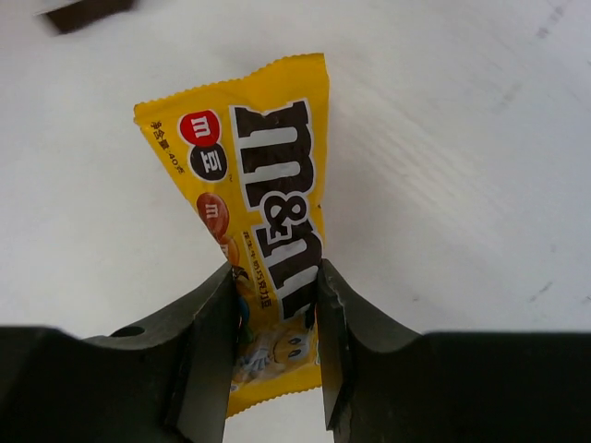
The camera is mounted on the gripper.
(1) distance from camera to the spot at (239,241)?
Solution: 4.7 inches
(2) Is the camera more than 2 inches away from the yellow snack packet near (268,204)? True or false?
Solution: True
(3) Is the spot at (301,159) farther from the camera than the spot at (54,140), or is it the other way around?
Solution: The spot at (54,140)
(4) For this image, is the camera closer to the spot at (187,337) or not, when compared with the spot at (175,189)? True or false?
Solution: True
(5) How far would I have to move to get from the yellow snack packet near (268,204) to the spot at (187,337) in a straight line?
Solution: 2.3 inches
(6) Compute the depth of the spot at (169,408) in camera coordinates.
Solution: 2.6 inches
(7) What depth would a depth sensor at the camera report for the spot at (266,394)?
Solution: 5.4 inches
